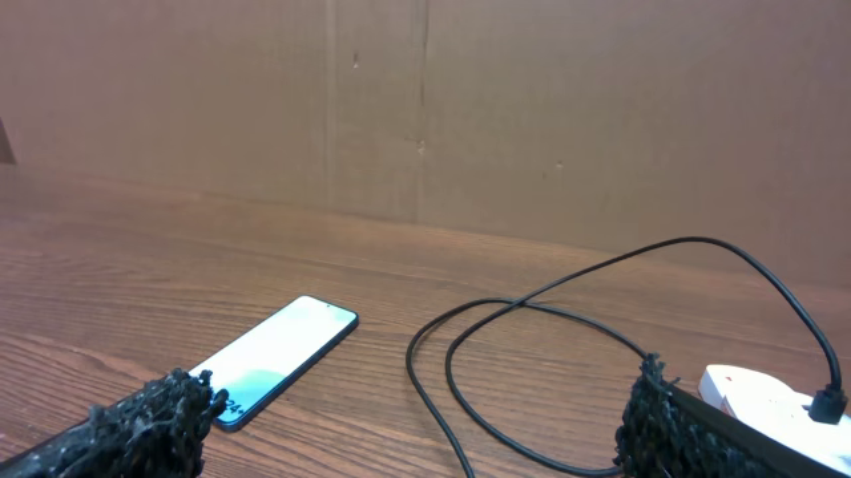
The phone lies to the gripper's left.
